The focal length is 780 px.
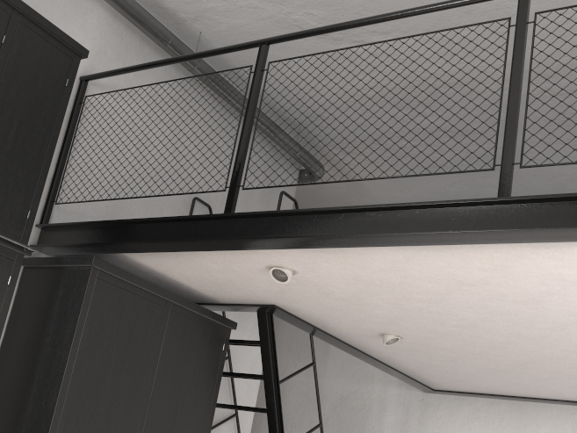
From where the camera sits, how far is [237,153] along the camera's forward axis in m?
4.17

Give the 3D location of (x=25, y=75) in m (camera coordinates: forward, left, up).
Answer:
(4.36, 1.44, 0.78)

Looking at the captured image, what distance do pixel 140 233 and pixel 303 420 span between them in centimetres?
435

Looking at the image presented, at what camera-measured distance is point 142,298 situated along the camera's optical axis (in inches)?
186

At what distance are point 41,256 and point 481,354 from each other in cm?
306

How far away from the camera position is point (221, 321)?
5319 mm

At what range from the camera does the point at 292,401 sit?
8234 millimetres

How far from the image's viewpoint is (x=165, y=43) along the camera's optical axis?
5.55 metres

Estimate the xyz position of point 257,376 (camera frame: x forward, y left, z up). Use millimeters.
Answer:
(5416, 216, -1122)

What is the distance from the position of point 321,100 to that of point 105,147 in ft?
6.58

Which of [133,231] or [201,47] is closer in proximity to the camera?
[133,231]

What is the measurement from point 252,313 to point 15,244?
2.81 m

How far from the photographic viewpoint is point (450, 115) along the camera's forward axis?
6.42m

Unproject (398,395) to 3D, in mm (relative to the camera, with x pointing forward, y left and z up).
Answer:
(7616, -1088, -1774)

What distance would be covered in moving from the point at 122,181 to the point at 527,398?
3.98 m

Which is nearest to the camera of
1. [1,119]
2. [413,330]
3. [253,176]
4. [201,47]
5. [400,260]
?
[400,260]

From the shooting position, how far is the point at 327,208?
12.1 ft

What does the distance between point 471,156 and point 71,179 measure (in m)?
3.63

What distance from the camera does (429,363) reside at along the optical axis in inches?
240

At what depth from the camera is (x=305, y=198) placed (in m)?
8.74

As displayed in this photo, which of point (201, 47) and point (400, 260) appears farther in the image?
point (201, 47)

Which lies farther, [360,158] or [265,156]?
[360,158]

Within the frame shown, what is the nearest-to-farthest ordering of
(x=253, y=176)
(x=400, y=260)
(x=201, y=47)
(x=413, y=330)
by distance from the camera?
(x=400, y=260), (x=413, y=330), (x=201, y=47), (x=253, y=176)
